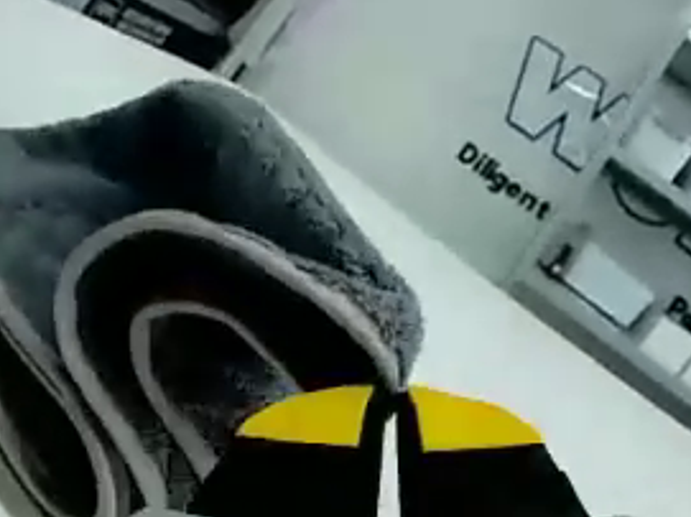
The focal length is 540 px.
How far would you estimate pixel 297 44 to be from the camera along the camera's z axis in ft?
8.38

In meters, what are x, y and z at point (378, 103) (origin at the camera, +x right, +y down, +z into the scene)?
(0.160, -0.749, 2.530)

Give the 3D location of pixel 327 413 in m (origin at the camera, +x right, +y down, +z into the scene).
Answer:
(-0.004, 0.030, 0.099)

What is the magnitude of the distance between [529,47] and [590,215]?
857 millimetres

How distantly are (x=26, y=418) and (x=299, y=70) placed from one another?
263.8 centimetres

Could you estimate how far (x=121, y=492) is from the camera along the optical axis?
0.12m

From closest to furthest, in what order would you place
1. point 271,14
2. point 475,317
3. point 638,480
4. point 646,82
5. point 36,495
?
point 36,495 < point 638,480 < point 475,317 < point 646,82 < point 271,14

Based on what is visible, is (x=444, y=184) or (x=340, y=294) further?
(x=444, y=184)

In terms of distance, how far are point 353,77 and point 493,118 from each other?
0.71 meters

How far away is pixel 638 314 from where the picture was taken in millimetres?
2057

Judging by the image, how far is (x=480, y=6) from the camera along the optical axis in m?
2.32

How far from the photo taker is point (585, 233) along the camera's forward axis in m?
2.09

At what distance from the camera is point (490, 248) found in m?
2.47

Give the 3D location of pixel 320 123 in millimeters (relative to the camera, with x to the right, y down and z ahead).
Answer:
(-128, -663, 2606)

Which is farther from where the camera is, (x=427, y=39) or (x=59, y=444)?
(x=427, y=39)

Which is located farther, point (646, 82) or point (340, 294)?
point (646, 82)

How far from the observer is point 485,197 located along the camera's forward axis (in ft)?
8.10

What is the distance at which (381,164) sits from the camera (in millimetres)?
2594

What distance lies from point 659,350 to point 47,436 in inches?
88.20

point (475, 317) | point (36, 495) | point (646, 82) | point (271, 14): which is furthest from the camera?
point (271, 14)

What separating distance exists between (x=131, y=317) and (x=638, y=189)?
8.226ft

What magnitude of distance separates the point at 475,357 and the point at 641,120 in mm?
1740

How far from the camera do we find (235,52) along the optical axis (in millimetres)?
2340
